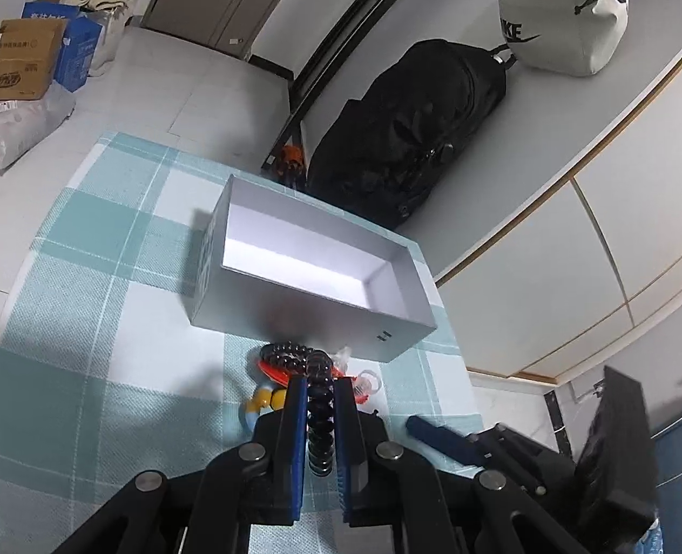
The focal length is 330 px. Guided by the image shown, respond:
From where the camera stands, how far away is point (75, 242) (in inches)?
7.08

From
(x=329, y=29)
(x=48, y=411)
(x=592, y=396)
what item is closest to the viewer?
(x=48, y=411)

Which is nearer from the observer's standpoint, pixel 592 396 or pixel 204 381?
pixel 204 381

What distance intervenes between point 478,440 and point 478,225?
1.320 ft

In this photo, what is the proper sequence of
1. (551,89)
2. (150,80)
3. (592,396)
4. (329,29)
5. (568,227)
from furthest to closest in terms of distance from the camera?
(329,29) > (592,396) > (150,80) > (568,227) > (551,89)

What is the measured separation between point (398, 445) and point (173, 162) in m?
0.327

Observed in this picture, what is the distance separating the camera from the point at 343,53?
0.871m

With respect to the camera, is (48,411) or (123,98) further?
(123,98)

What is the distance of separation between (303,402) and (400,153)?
51.3 centimetres

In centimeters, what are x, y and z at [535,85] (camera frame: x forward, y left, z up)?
(44.9, -35.3, 35.0)

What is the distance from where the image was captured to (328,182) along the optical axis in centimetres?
63.2

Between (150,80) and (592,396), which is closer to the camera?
(150,80)

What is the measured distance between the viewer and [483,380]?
1133mm

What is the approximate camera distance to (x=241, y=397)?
197mm

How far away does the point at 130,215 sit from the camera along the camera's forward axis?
22.5 centimetres

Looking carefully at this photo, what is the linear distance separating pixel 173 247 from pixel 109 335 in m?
0.093

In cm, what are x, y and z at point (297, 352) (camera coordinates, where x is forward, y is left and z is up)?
(22.9, 3.1, -5.3)

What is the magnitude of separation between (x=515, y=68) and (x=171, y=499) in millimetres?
740

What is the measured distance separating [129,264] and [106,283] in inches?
0.96

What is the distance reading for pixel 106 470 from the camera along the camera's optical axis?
11.7 centimetres

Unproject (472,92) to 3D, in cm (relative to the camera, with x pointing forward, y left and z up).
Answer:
(45.0, -21.5, 30.1)

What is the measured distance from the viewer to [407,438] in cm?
25.5

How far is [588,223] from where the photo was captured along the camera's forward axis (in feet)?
1.646
